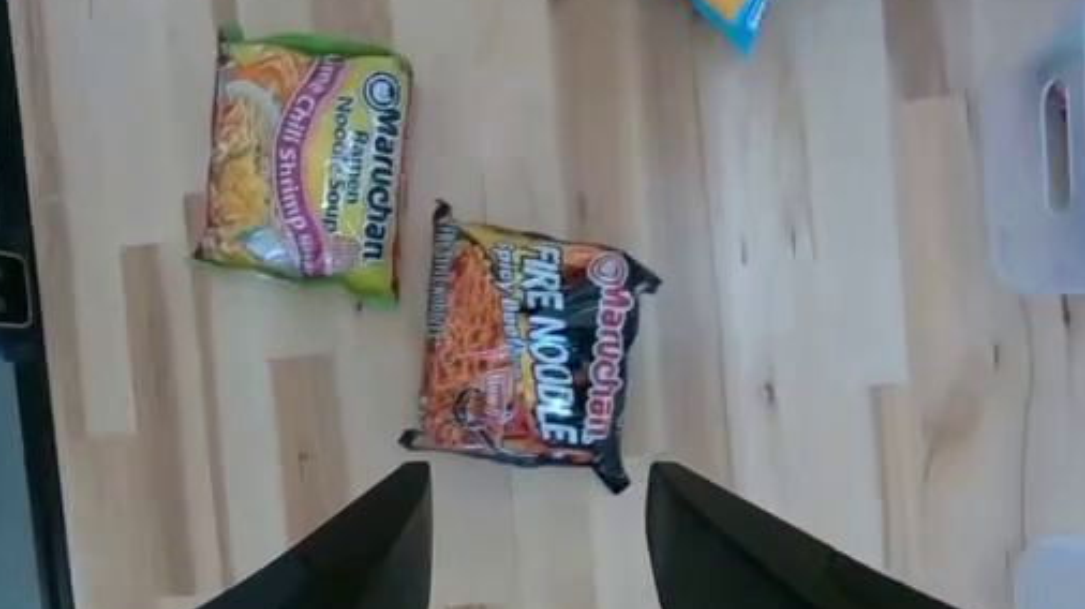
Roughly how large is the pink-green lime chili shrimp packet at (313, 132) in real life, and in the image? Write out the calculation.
True size ≈ 12.8 cm
Edge pixels: (296, 278), (324, 39)
Size in the image = sqrt((324 - 296)^2 + (278 - 39)^2) = 241 px
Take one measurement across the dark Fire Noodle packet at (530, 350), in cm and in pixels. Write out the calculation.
True size ≈ 11.5 cm
Edge pixels: (513, 463), (549, 236)
Size in the image = sqrt((549 - 513)^2 + (463 - 236)^2) = 230 px
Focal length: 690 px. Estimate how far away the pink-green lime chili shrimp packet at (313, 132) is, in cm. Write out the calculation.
Distance from the camera = focal length * true size / size in the image = 690 * 12.8 / 241 = 36.6 cm
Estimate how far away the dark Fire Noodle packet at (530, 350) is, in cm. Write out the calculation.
Distance from the camera = focal length * true size / size in the image = 690 * 11.5 / 230 = 34.5 cm
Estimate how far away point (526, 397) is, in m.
0.342
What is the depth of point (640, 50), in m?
0.376
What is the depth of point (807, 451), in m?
0.375
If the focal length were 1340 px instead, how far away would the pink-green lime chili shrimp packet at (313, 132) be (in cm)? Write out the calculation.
Distance from the camera = focal length * true size / size in the image = 1340 * 12.8 / 241 = 71.2 cm
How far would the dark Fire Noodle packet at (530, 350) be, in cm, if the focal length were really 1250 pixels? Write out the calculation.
Distance from the camera = focal length * true size / size in the image = 1250 * 11.5 / 230 = 62.5 cm
